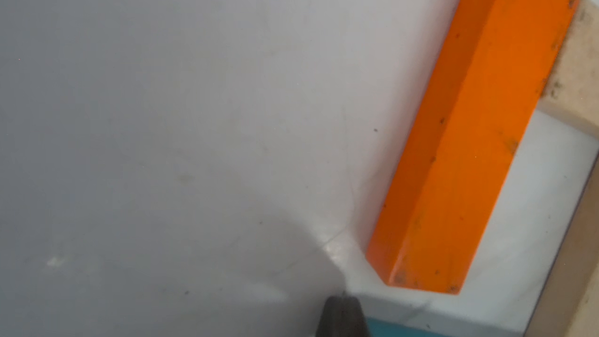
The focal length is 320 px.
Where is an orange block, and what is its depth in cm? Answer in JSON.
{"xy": [517, 4], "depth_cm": 7.9}
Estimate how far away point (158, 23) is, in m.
0.064
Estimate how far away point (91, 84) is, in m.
0.062
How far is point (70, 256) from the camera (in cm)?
6.7
